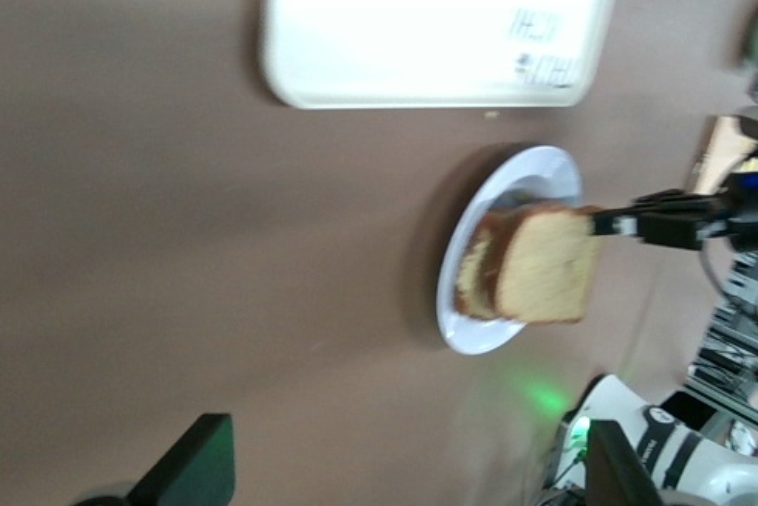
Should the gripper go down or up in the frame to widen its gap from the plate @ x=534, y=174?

down

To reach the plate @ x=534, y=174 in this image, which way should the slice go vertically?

up

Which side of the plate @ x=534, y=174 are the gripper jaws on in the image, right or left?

left

